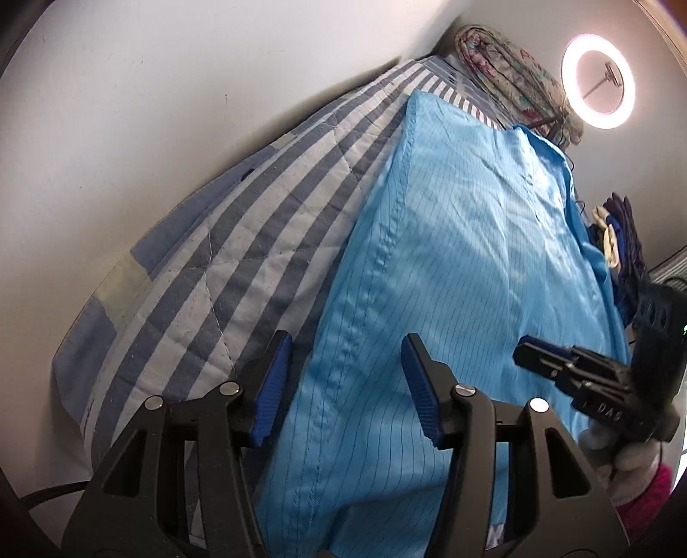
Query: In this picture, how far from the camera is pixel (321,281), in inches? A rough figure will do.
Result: 5in
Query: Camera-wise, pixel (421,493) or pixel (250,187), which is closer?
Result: Pixel (421,493)
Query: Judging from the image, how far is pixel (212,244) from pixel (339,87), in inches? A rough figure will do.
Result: 9in
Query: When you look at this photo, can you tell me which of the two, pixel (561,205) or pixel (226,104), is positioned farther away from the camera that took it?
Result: Pixel (561,205)
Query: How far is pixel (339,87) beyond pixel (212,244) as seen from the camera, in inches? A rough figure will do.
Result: 5in
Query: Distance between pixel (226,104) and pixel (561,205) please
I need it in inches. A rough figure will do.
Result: 23in
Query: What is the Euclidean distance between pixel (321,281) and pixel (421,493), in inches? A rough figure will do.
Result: 5in
